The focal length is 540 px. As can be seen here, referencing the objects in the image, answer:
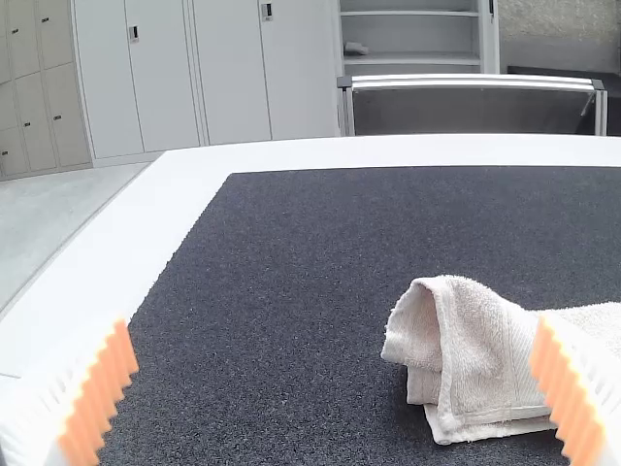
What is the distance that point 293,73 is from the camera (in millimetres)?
3522

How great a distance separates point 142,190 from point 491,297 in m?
0.707

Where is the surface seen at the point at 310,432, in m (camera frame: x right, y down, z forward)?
(-0.020, 0.136, 0.363)

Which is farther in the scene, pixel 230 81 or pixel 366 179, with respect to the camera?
pixel 230 81

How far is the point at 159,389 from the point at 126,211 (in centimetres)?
47.3

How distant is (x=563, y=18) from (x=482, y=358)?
417.7 centimetres

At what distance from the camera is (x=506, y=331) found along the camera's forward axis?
350mm

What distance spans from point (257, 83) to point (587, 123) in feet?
8.644

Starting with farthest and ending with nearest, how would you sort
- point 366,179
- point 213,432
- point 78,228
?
point 78,228 → point 366,179 → point 213,432

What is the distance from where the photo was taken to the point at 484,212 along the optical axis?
2.267 ft

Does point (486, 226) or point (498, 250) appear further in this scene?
point (486, 226)

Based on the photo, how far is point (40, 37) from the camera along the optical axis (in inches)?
135.92

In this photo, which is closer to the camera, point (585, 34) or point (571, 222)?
point (571, 222)

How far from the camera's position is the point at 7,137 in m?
3.876

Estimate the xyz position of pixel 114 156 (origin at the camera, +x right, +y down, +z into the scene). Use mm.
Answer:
(-1802, -687, 3907)

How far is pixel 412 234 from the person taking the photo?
2.117 feet

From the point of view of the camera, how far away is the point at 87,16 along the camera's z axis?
3361 mm

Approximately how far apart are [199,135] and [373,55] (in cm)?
140.8

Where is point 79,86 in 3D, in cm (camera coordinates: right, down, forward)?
(-207.7, -124.4, 363.6)

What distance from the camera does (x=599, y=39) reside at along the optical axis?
12.057ft

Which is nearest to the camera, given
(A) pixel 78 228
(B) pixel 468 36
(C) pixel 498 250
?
(C) pixel 498 250

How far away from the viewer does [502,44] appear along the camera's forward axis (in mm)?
3802

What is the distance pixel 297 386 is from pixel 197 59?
11.644 feet
